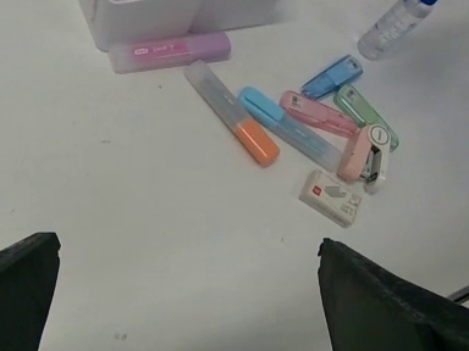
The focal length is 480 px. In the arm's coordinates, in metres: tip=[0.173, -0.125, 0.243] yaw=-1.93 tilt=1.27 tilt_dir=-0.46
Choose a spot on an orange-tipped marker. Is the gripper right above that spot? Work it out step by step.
Orange-tipped marker: pixel (236, 118)
Where the gripper would land: (93, 323)
Gap right in the image ≈ 0.110 m
Gap up in the image ≈ 0.185 m
Image right, in the arm's axes = (cos(yaw), sin(yaw)) = (cos(-1.93), sin(-1.93)) = (-0.352, -0.936)
Image up, in the arm's axes = (-sin(yaw), cos(yaw)) = (0.936, -0.352)
Move = gap right × image right + gap up × image up = 0.110 × (-0.352, -0.936) + 0.185 × (0.936, -0.352) = (0.134, -0.168) m
New position = tip + move = (0.173, -0.125) + (0.134, -0.168) = (0.307, -0.293) m
Length of the move = √(0.134² + (-0.168)²) = 0.215 m
Lined up (within 0.02 m)? 0.215 ≥ 0.02, so no
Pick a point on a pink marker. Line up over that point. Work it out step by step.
Pink marker: pixel (169, 51)
Where the gripper would land: (93, 323)
Gap right in the image ≈ 0.043 m
Gap up in the image ≈ 0.243 m
Image right, in the arm's axes = (cos(yaw), sin(yaw)) = (cos(-1.93), sin(-1.93)) = (-0.352, -0.936)
Image up, in the arm's axes = (-sin(yaw), cos(yaw)) = (0.936, -0.352)
Move = gap right × image right + gap up × image up = 0.043 × (-0.352, -0.936) + 0.243 × (0.936, -0.352) = (0.212, -0.126) m
New position = tip + move = (0.173, -0.125) + (0.212, -0.126) = (0.385, -0.251) m
Length of the move = √(0.212² + (-0.126)²) = 0.247 m
Lined up before moving (within 0.02 m)? 0.247 ≥ 0.02, so no
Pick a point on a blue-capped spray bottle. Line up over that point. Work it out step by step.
Blue-capped spray bottle: pixel (409, 9)
Where the gripper would land: (93, 323)
Gap right in the image ≈ 0.270 m
Gap up in the image ≈ 0.306 m
Image right, in the arm's axes = (cos(yaw), sin(yaw)) = (cos(-1.93), sin(-1.93)) = (-0.352, -0.936)
Image up, in the arm's axes = (-sin(yaw), cos(yaw)) = (0.936, -0.352)
Move = gap right × image right + gap up × image up = 0.270 × (-0.352, -0.936) + 0.306 × (0.936, -0.352) = (0.191, -0.360) m
New position = tip + move = (0.173, -0.125) + (0.191, -0.360) = (0.364, -0.485) m
Length of the move = √(0.191² + (-0.360)²) = 0.408 m
Lined up before moving (within 0.02 m)? 0.408 ≥ 0.02, so no
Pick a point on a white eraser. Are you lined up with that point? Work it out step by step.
White eraser: pixel (334, 198)
Where the gripper would land: (93, 323)
Gap right in the image ≈ 0.207 m
Gap up in the image ≈ 0.121 m
Image right, in the arm's axes = (cos(yaw), sin(yaw)) = (cos(-1.93), sin(-1.93)) = (-0.352, -0.936)
Image up, in the arm's axes = (-sin(yaw), cos(yaw)) = (0.936, -0.352)
Move = gap right × image right + gap up × image up = 0.207 × (-0.352, -0.936) + 0.121 × (0.936, -0.352) = (0.040, -0.236) m
New position = tip + move = (0.173, -0.125) + (0.040, -0.236) = (0.213, -0.361) m
Length of the move = √(0.040² + (-0.236)²) = 0.239 m
Lined up (within 0.02 m)? 0.239 ≥ 0.02, so no
